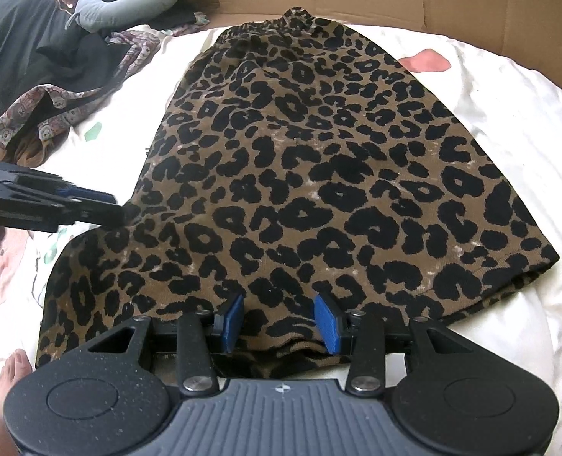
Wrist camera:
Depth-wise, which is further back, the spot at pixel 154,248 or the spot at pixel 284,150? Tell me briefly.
It would be the spot at pixel 284,150.
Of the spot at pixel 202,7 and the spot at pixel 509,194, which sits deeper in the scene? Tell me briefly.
The more distant is the spot at pixel 202,7.
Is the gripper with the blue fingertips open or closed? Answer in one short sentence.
The gripper is open, with a gap between its blue fingertips.
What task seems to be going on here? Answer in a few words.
Folding or spreading out cloth
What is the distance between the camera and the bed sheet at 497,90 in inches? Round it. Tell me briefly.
The bed sheet at 497,90 sits about 8 inches away.
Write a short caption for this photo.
Grippers over leopard-print fabric on a bed
